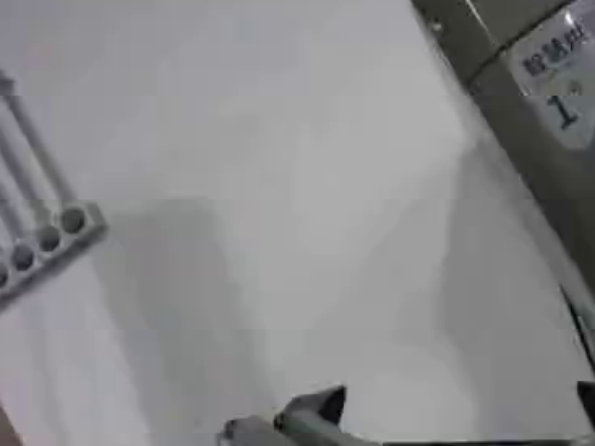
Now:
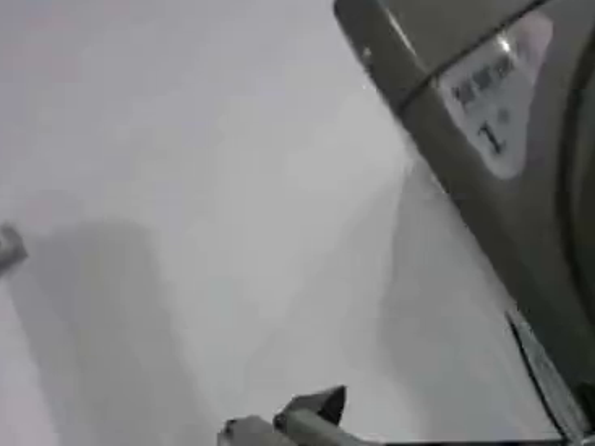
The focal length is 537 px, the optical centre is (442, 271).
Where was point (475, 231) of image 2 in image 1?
[543, 203]
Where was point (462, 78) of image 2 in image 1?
[533, 50]
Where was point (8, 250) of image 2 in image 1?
[94, 227]
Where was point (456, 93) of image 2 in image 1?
[526, 65]
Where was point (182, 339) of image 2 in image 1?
[248, 311]
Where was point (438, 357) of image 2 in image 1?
[494, 333]
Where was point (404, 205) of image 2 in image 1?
[462, 182]
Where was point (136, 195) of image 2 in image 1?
[206, 173]
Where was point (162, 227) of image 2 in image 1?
[230, 204]
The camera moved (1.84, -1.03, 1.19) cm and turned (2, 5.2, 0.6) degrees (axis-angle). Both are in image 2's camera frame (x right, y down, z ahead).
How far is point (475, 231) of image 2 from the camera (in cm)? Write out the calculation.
Same point in image 1: (543, 203)
Lens distortion: small
Without the rotation = (543, 203) rotated by (-2, -5.2, -0.6) degrees = (492, 222)
Shift in x = 492 - 475 = 17 px
Pixels from centre = 492 - 442 = 50 px
Depth = (focal length × move right - pixels from centre × move ahead) / shift = (537 × 1.84 - 50 × 1.19) / 17 = (988.08 - 59.5) / 17 = 928.58 / 17 = 54.6 cm
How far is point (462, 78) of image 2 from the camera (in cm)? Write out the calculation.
Same point in image 1: (533, 50)
Lens distortion: small
Without the rotation = (533, 50) rotated by (-2, -5.2, -0.6) degrees = (480, 73)
Shift in x = 480 - 462 = 18 px
Pixels from centre = 480 - 442 = 38 px
Depth = (focal length × move right - pixels from centre × move ahead) / shift = (537 × 1.84 - 38 × 1.19) / 18 = (988.08 - 45.22) / 18 = 942.86 / 18 = 52.4 cm
